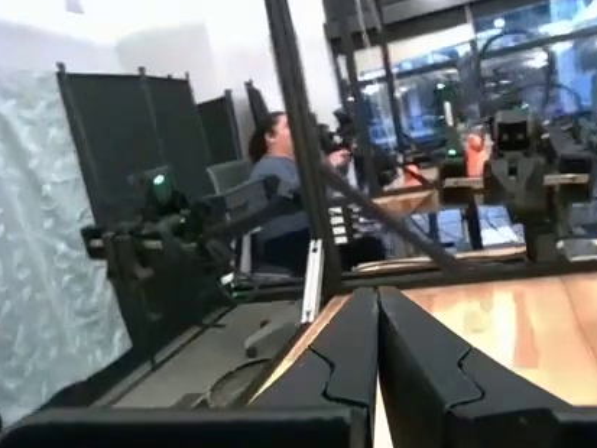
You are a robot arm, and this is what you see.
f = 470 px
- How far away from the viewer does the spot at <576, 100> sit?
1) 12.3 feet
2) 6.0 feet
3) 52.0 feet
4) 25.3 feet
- 1
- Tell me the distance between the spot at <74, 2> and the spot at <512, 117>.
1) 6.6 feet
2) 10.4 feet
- 2
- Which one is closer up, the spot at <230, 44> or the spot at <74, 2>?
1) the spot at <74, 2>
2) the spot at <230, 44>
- 1
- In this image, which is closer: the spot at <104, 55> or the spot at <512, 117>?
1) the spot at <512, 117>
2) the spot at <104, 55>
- 1
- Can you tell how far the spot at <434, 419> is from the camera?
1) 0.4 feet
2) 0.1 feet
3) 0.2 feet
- 3
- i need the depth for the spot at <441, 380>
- 0.2 feet.
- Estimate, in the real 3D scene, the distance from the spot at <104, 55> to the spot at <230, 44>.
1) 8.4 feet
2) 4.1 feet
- 2
